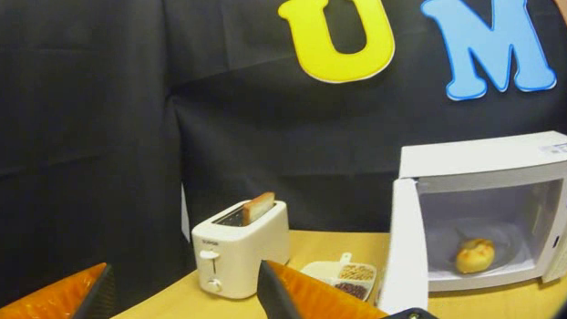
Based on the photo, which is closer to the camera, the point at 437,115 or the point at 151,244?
the point at 437,115

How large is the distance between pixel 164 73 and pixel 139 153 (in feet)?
1.093

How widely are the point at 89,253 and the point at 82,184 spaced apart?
21.9cm

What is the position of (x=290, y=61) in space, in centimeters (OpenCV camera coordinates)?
(3.2, -30.7, 79.3)

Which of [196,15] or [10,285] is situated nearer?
[10,285]

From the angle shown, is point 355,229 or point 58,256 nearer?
point 58,256

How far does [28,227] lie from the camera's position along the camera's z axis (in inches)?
19.01

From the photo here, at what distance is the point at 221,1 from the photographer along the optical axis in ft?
2.761

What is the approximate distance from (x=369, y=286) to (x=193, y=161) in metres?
0.717

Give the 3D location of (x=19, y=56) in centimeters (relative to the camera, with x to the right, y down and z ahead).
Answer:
(-60.4, -29.1, 46.3)

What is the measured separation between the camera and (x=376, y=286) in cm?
48.7

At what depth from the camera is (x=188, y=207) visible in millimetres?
1002

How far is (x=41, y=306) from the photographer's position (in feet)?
0.240

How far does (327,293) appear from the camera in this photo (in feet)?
0.386

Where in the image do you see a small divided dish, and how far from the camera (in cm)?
(346, 277), 52.1 cm

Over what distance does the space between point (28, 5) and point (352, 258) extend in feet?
3.523

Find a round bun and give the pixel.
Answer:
(475, 255)

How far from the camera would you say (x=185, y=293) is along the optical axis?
504mm

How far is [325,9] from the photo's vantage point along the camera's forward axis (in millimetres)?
724
